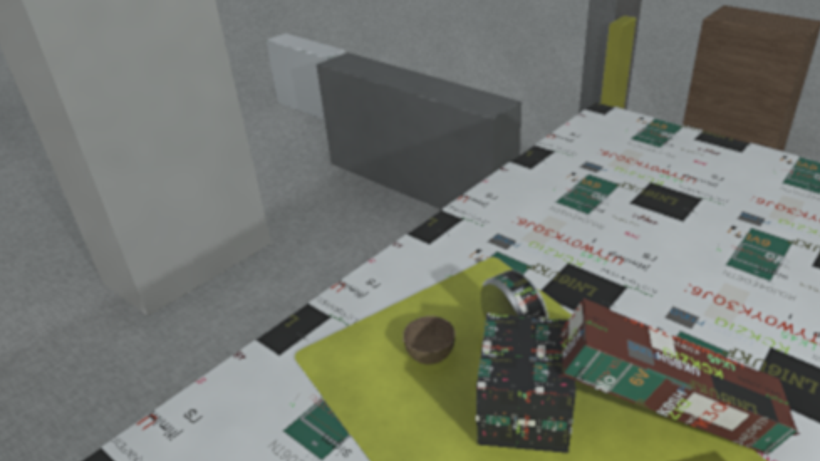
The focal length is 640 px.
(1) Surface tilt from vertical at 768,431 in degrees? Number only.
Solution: 0
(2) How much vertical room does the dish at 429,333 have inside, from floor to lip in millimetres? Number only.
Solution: 23
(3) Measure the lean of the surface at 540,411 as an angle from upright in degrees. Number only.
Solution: 0
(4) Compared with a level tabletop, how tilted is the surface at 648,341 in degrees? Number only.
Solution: 24
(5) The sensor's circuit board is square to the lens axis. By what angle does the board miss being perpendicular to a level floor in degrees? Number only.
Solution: 35
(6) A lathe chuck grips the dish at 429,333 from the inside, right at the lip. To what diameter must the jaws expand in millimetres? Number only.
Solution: 55
